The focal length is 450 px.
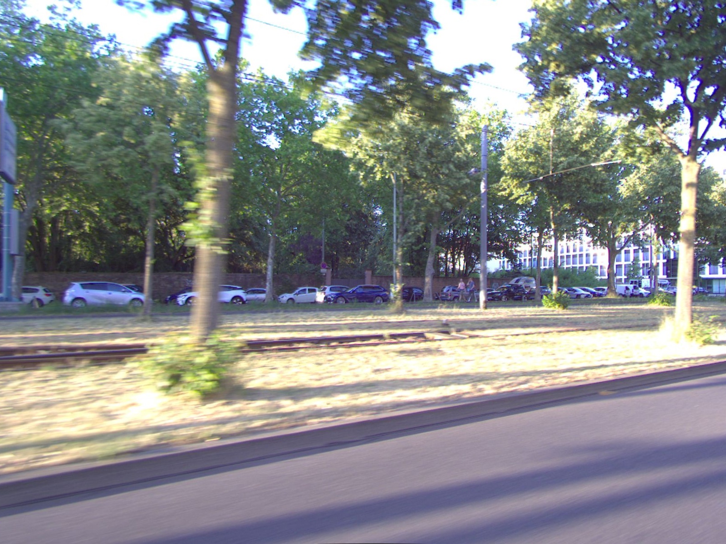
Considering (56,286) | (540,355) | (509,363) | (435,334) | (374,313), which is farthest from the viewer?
(56,286)

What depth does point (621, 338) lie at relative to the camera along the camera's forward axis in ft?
32.7

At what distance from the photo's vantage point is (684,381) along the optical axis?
6.21 m

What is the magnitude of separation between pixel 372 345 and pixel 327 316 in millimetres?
7039

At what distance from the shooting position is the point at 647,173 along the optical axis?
2814cm

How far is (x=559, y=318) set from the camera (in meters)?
14.9

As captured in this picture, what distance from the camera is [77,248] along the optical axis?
51302 mm

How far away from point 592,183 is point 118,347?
2198cm

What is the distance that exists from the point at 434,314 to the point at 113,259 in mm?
37058

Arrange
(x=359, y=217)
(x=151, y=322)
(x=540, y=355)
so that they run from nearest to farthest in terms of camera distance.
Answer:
1. (x=540, y=355)
2. (x=151, y=322)
3. (x=359, y=217)

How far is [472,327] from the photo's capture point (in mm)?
12392

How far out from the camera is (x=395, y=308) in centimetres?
1894

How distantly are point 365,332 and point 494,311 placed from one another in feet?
31.0

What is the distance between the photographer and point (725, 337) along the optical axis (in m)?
9.77

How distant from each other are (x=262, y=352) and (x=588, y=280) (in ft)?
259

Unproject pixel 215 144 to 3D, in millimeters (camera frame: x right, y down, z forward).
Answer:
(-1585, -1327, 4884)

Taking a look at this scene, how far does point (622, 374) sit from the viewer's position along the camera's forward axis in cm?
616

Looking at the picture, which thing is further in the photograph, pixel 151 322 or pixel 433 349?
pixel 151 322

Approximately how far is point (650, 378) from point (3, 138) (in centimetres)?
2152

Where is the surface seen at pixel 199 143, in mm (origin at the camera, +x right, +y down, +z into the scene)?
(-1653, -1245, 4583)

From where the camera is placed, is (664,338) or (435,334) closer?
(664,338)

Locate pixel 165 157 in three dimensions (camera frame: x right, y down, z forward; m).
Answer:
(-5.77, -3.21, 13.26)

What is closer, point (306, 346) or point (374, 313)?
point (306, 346)
